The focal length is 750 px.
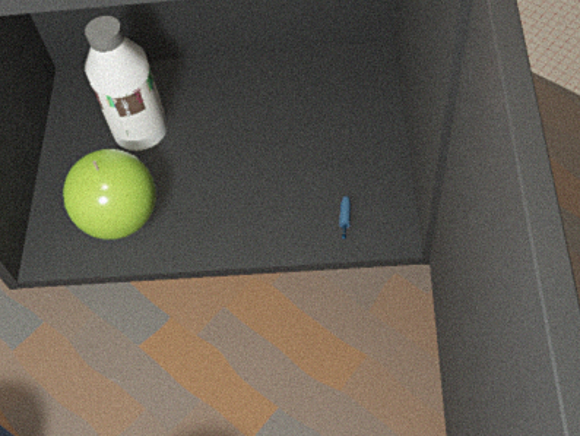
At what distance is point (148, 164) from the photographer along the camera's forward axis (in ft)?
2.381

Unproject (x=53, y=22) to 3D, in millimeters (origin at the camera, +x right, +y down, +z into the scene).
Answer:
(-236, -194, 754)

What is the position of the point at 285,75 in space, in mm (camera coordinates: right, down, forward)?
(-5, -145, 775)

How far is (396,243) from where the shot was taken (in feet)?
2.154

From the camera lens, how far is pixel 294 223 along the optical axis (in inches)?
26.62

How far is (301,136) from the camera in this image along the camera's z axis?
729 mm

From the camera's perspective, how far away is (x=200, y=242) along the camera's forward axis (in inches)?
26.49

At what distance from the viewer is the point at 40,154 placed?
742 mm

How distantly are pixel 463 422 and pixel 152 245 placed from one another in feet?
1.059

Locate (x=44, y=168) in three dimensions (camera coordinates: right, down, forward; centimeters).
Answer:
(-24.0, -4.8, 73.3)

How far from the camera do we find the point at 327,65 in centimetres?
77.8

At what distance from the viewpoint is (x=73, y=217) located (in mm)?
643

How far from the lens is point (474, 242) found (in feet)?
1.400
